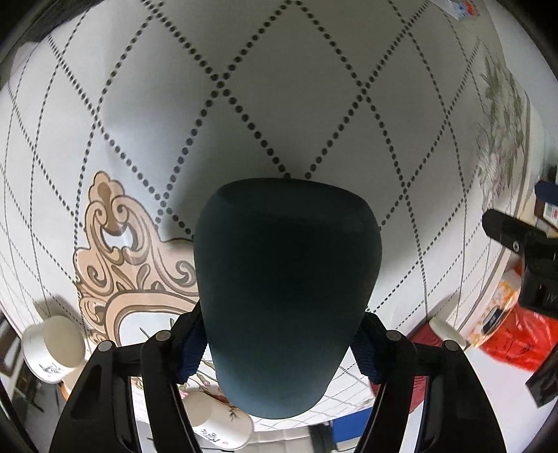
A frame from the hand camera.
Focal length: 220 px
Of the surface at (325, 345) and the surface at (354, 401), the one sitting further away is the surface at (354, 401).
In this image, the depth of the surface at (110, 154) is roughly 3 inches.
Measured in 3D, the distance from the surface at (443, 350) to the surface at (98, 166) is 7 inches.
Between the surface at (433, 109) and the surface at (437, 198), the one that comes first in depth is the surface at (433, 109).
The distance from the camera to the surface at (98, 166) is 3 inches.
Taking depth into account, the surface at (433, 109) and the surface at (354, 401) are 18 inches apart.
